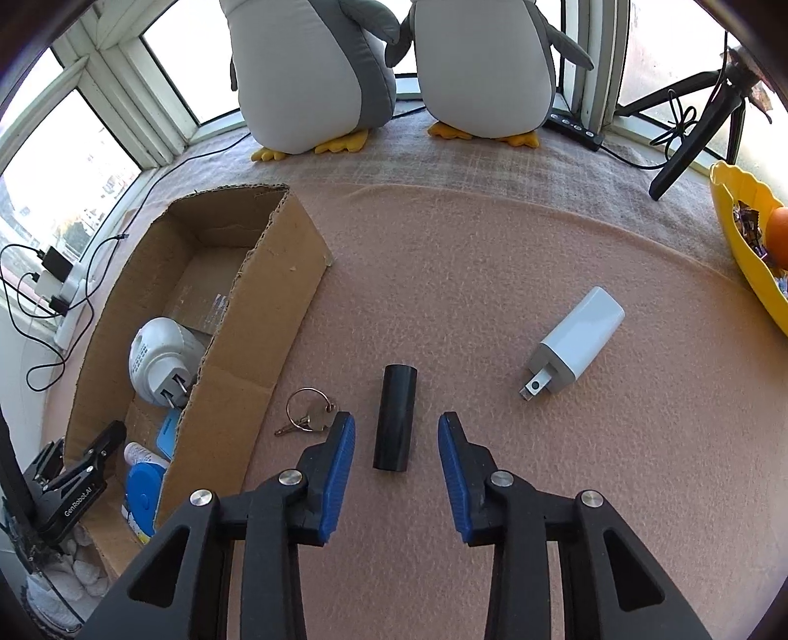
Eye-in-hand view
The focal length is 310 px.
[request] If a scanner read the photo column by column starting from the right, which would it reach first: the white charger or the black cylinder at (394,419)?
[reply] the white charger
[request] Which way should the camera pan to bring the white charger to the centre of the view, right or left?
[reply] right
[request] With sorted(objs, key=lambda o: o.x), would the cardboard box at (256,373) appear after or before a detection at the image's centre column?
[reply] before
